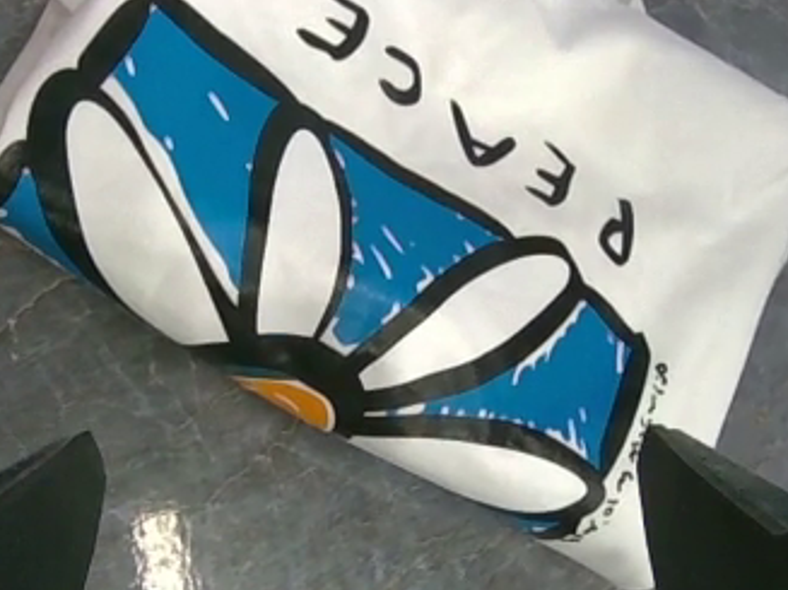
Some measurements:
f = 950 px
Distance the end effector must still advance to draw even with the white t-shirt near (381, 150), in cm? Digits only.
14
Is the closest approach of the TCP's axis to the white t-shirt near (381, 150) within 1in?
No.
